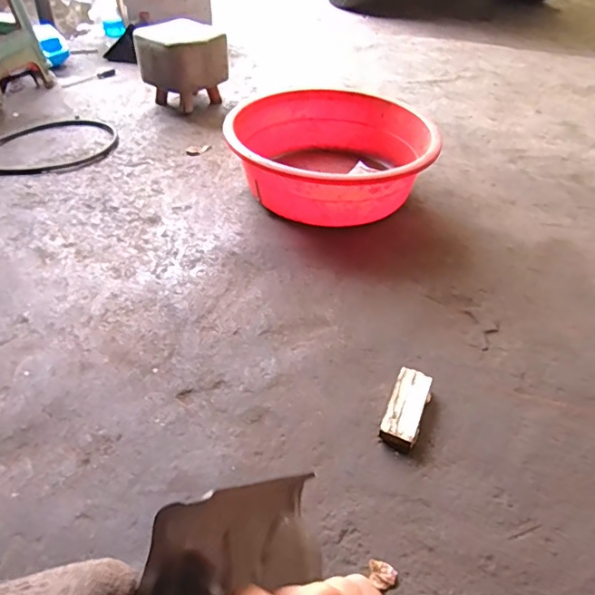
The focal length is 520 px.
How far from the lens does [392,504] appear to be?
80.9 centimetres

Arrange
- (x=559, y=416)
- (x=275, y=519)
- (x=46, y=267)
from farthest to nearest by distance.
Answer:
(x=46, y=267) > (x=559, y=416) > (x=275, y=519)

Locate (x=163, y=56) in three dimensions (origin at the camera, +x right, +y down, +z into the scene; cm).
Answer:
(-45.7, -82.2, 176.9)

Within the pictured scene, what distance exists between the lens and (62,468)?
0.842 m

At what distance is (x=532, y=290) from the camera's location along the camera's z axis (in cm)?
119.8

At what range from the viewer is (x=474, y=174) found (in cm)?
159.8

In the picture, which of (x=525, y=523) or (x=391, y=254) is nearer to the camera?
(x=525, y=523)

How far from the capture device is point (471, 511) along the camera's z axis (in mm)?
806

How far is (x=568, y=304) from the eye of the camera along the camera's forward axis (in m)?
1.160

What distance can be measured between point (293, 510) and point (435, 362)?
2.362ft

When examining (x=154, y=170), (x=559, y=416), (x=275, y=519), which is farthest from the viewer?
(x=154, y=170)

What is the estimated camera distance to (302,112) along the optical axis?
1619 mm

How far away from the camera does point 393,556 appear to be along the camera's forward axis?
755 mm

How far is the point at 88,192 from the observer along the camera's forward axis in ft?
4.841

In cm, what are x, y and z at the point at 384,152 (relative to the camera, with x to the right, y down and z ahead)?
(26.8, -44.8, 160.4)

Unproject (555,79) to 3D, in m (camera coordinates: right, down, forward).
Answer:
(1.098, -0.928, 2.206)

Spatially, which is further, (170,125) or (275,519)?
(170,125)

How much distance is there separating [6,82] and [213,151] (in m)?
0.959

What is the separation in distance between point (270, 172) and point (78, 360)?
609 mm

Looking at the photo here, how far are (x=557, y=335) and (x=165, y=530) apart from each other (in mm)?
1015

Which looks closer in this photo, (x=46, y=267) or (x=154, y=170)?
(x=46, y=267)

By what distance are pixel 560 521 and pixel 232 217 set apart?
39.84 inches

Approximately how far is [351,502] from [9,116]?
1864 millimetres
